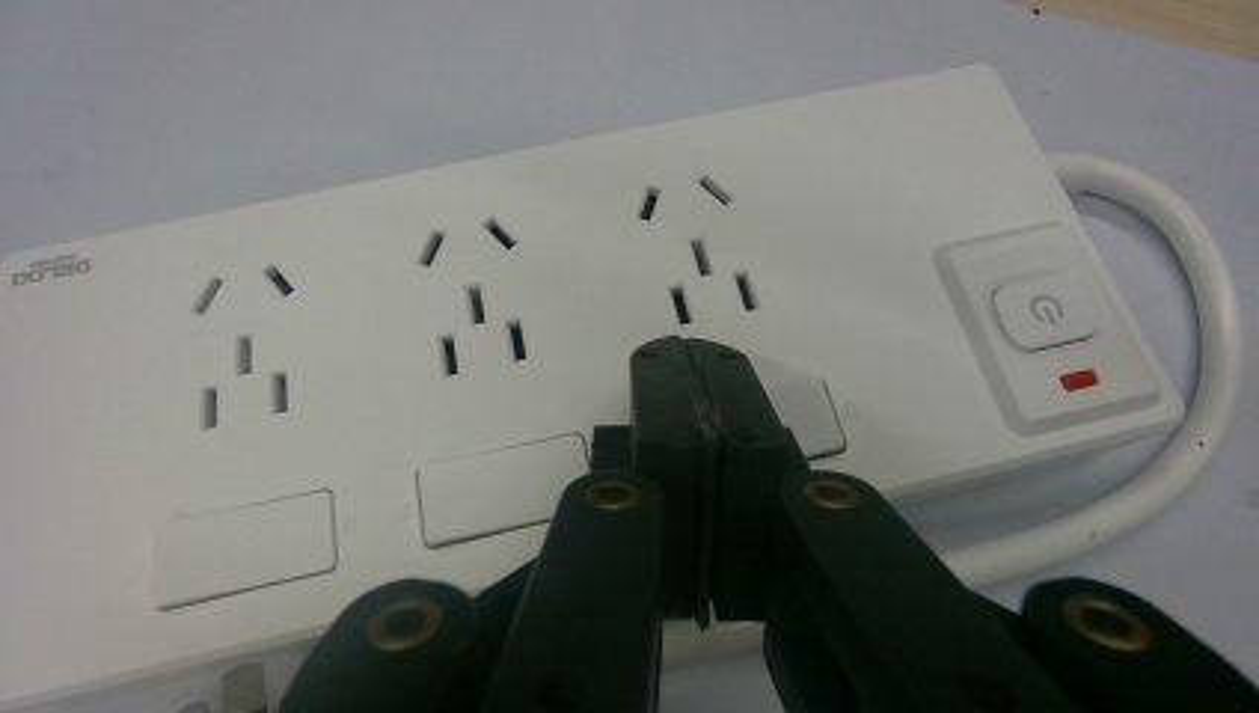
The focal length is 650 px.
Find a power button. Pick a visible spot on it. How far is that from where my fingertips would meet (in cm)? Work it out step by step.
Where the fingertips would meet: at (679, 393), depth ≈ 11.2 cm
Power button: at (1046, 316), depth ≈ 11.7 cm
Forward = object depth - fingertip depth = 11.7 - 11.2 = 0.5 cm
Right of the fingertips ≈ 6.7 cm
Down from the fingertips ≈ -1.4 cm
Straight-line distance = √(forward² + right² + down²) = √(0.5² + 6.7² + (-1.4)²) = 6.9 cm
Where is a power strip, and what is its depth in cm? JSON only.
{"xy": [316, 375], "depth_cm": 11.8}
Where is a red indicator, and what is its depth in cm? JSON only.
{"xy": [1082, 378], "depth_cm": 11.3}
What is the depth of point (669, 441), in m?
0.08
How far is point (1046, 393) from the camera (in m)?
0.11
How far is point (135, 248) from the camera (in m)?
0.13
